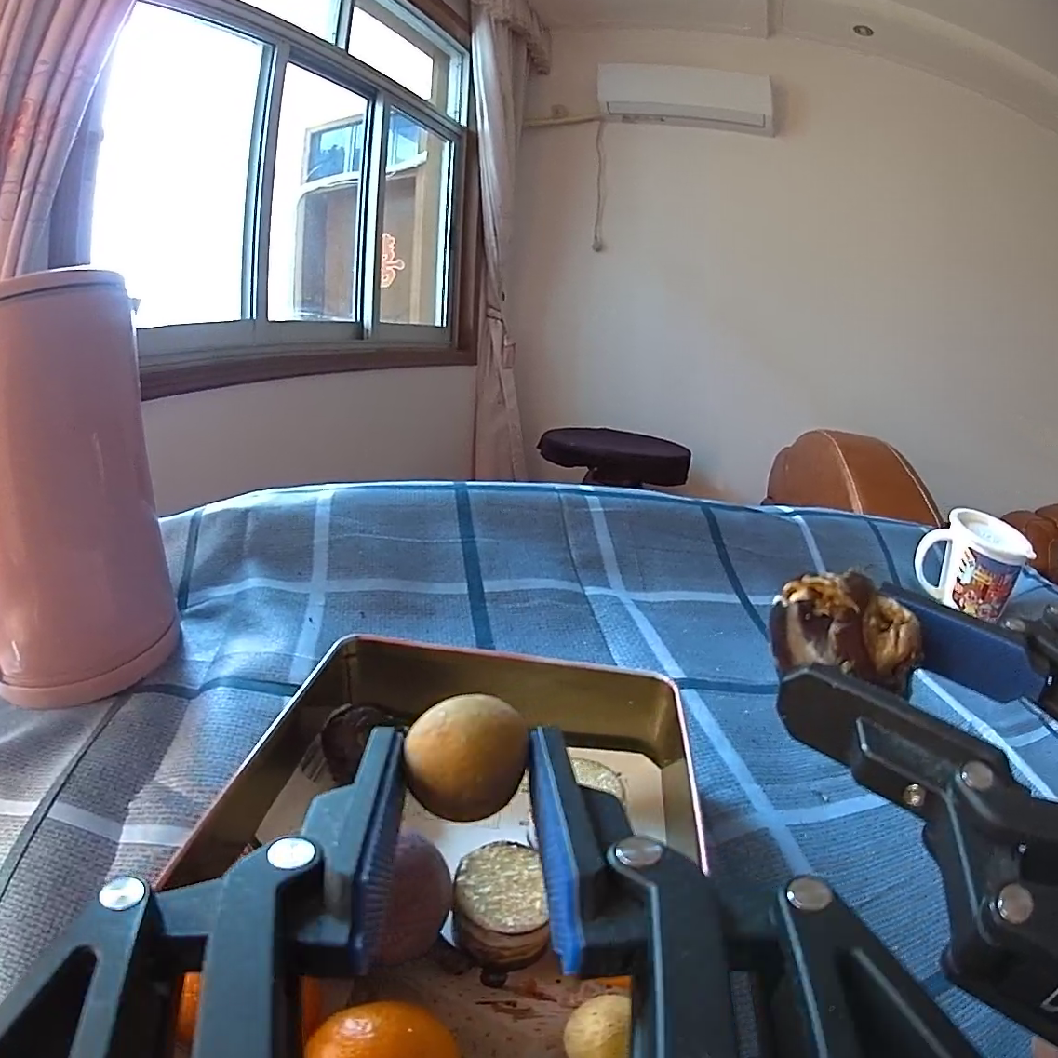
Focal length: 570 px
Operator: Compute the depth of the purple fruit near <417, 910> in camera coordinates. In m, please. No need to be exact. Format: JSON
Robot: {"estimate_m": 0.13}
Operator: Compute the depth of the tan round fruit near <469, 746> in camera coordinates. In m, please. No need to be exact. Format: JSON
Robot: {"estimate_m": 0.11}
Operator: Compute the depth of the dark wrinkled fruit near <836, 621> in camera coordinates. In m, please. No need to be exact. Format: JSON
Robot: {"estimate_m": 0.11}
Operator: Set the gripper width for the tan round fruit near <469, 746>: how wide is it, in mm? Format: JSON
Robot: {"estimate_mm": 24}
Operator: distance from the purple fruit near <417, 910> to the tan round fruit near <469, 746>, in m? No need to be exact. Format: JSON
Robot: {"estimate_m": 0.06}
